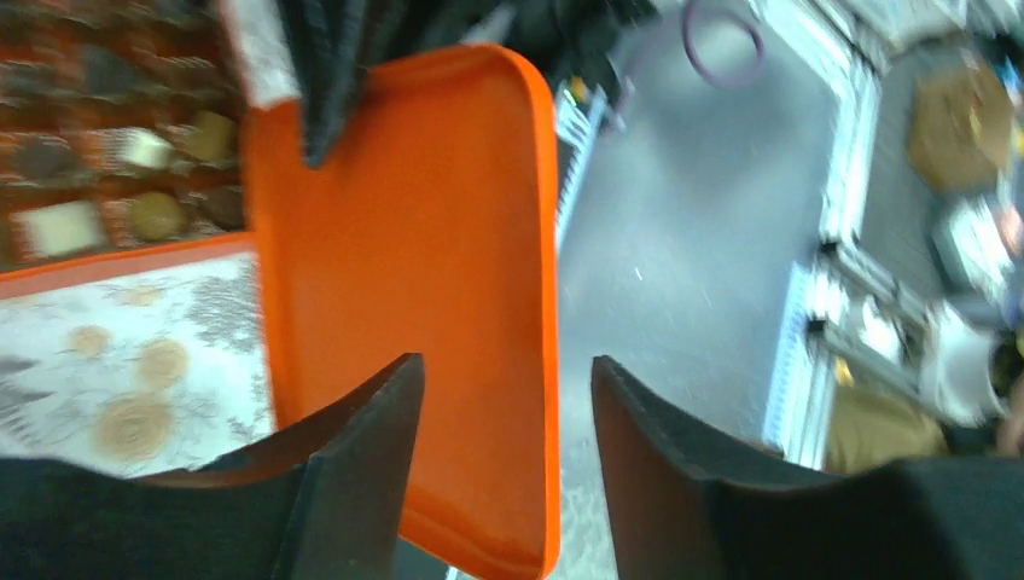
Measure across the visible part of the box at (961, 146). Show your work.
Real size: about 60.4 cm
Opposite edges: (961, 69), (961, 191)
Size in the image = 191 - 69 = 122 px
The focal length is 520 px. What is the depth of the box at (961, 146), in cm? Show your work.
Depth = focal length * real size / size in the image = 520 * 60.4 / 122 = 257.4 cm
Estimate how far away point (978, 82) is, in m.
2.560
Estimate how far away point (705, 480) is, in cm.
7.1
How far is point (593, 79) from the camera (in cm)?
51.3
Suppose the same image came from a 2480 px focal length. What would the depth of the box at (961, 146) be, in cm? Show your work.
Depth = focal length * real size / size in the image = 2480 * 60.4 / 122 = 1227.8 cm
